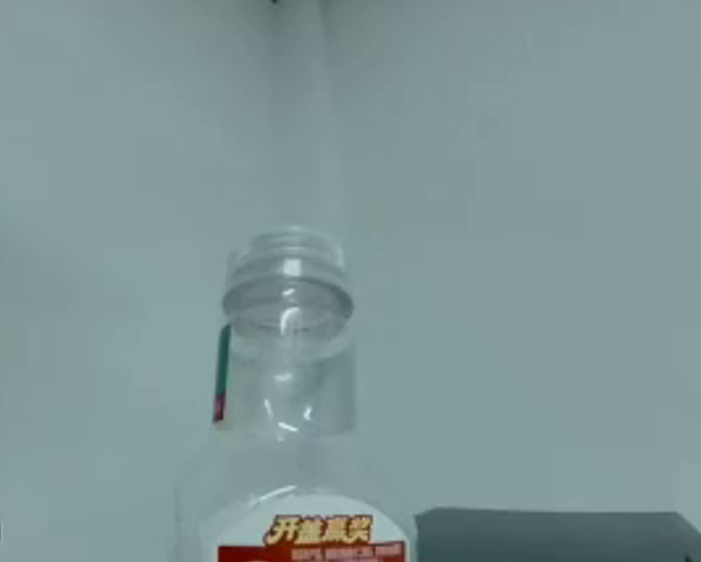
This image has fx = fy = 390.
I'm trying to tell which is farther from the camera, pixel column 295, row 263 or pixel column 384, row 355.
The farther one is pixel column 384, row 355.
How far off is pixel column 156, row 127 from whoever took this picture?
Estimated at 770mm.
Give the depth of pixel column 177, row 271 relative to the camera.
Its depth is about 714mm.
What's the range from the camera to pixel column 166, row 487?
That's 550mm.
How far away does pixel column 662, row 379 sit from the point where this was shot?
Approximately 511mm.
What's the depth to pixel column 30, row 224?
Roughly 503mm from the viewpoint.
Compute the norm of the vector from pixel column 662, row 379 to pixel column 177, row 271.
Roughly 825mm in a straight line.
